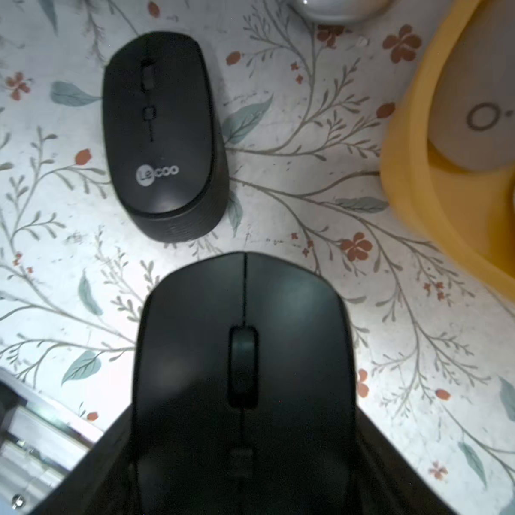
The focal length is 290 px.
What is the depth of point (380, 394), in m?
0.168
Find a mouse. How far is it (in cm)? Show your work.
Pixel: (243, 419)
Endpoints: (133, 383), (355, 383)
Size in the image = 355 - 133 = 222 px
Physical size ≈ 5.6 cm
Depth = focal length · physical size / size in the image = 290 · 5.6 / 222 = 7.3 cm
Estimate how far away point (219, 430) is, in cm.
7.1
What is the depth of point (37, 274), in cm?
18.4
